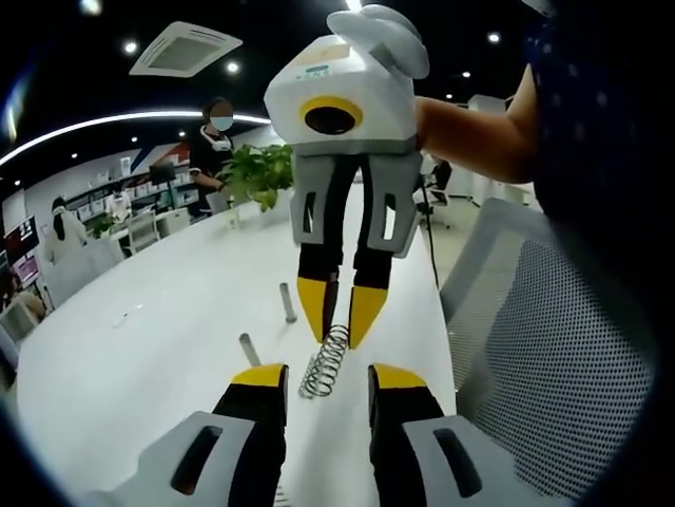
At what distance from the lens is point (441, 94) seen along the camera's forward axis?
3571mm

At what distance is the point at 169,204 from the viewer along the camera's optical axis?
3.03m

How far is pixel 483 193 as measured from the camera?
3.75m

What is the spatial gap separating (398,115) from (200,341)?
340mm

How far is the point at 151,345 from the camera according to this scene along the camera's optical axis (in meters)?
0.25

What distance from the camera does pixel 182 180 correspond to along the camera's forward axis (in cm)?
325.7

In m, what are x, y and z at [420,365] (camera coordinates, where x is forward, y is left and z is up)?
(0.209, -0.093, -0.113)

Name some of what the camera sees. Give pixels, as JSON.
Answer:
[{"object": "spring", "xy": [324, 361]}]

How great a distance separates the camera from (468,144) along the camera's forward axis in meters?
0.19

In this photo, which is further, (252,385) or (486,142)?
(486,142)

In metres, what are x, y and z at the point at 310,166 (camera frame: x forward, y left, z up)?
(0.136, 0.015, 0.062)

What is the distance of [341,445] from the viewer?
14.0 centimetres

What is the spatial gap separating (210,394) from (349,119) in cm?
27.4

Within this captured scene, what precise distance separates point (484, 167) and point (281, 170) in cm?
66.1

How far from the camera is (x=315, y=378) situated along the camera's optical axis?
0.688ft

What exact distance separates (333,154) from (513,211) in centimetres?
24.0

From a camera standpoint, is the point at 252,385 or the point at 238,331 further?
the point at 238,331

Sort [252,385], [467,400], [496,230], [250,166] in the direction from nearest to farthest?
1. [252,385]
2. [467,400]
3. [496,230]
4. [250,166]
